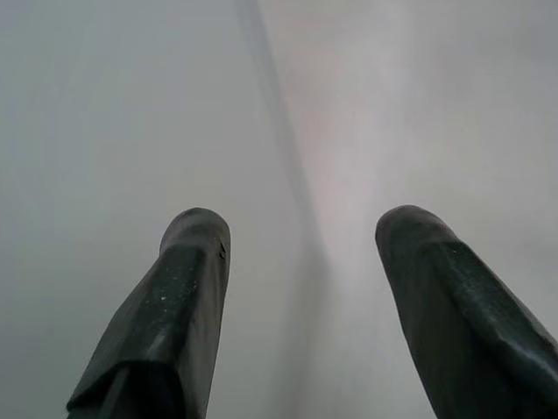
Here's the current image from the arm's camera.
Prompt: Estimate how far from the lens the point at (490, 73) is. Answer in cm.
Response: approximately 89.9 centimetres

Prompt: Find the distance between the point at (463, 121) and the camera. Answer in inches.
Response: approximately 34.3 inches

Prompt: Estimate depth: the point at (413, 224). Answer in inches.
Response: approximately 3.5 inches

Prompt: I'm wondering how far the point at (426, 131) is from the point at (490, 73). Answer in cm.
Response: approximately 24.4 centimetres

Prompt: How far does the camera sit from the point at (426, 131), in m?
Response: approximately 0.855 metres

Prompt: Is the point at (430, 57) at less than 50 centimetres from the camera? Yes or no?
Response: no

